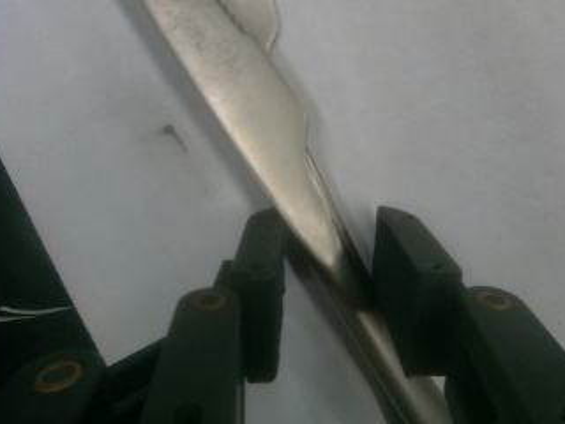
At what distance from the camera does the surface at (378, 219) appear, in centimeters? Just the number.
9.0
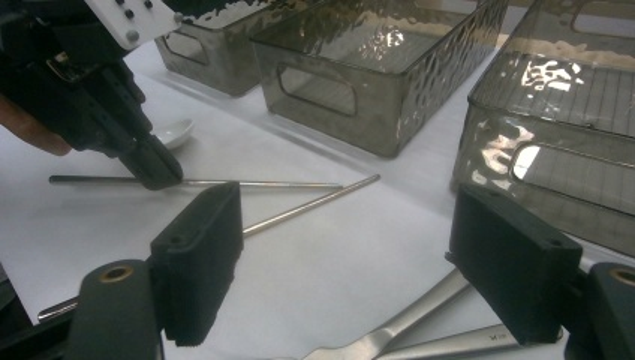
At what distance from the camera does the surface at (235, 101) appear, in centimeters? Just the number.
36.4
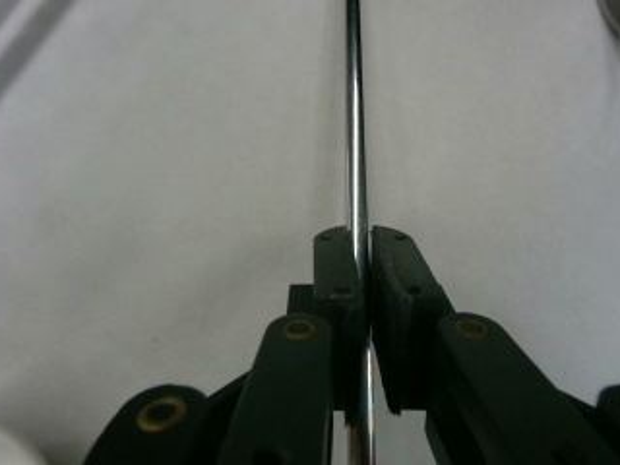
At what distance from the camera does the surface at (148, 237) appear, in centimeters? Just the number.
12.3
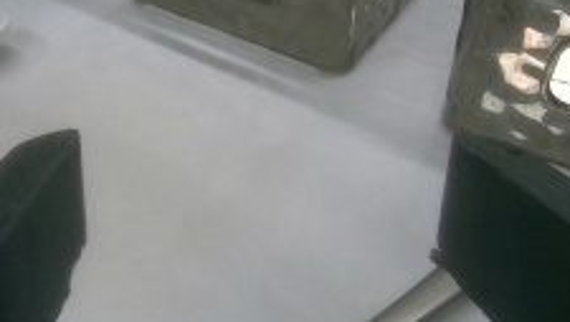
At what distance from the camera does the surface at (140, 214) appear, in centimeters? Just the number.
22.2
